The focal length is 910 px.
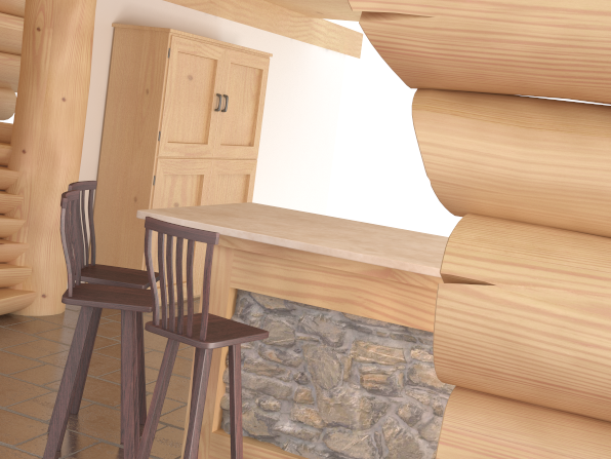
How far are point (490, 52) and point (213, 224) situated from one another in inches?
94.6

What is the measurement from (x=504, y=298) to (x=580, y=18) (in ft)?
2.26

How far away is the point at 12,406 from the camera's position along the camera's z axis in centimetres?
524

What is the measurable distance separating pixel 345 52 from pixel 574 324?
10465mm

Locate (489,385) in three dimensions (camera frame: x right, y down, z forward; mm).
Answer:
(470, 397, 2343)

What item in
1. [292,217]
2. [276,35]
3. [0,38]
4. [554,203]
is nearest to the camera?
[554,203]

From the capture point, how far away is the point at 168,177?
794 cm

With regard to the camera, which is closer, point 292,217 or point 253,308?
point 253,308

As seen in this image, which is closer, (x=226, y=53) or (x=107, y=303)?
(x=107, y=303)

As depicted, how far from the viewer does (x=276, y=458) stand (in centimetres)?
447

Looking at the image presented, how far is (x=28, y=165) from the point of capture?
23.4 feet

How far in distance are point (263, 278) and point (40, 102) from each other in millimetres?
3428

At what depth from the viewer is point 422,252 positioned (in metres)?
4.36

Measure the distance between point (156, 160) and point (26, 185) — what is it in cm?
110

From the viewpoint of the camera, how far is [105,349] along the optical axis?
657 cm

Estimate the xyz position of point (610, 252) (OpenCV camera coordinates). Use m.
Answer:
(0.74, 0.05, 2.20)

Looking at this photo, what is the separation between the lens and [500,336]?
2230 mm

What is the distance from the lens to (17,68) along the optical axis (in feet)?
27.8

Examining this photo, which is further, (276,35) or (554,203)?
(276,35)

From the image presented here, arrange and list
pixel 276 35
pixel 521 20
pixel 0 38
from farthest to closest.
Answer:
pixel 276 35 > pixel 0 38 > pixel 521 20

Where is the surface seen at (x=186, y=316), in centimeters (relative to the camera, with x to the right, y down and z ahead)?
(-54, 40, 420)

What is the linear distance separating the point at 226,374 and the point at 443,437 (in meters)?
2.39

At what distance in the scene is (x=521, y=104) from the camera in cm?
237
